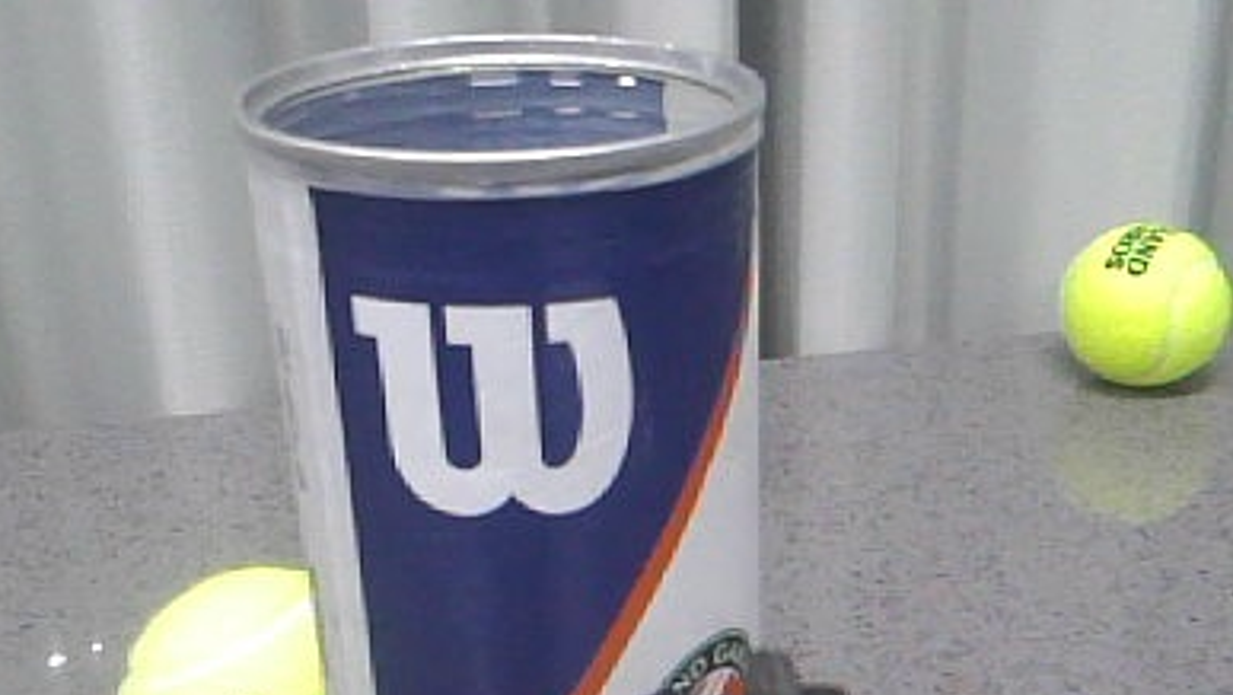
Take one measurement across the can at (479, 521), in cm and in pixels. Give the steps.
True size ≈ 6.5 cm
Edge pixels: (306, 545), (757, 483)
Apparent size = √((757 - 306)² + (545 - 483)²) = 455 px
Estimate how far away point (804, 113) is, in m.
0.649
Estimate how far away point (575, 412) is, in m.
0.203
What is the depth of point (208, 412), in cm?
62.0
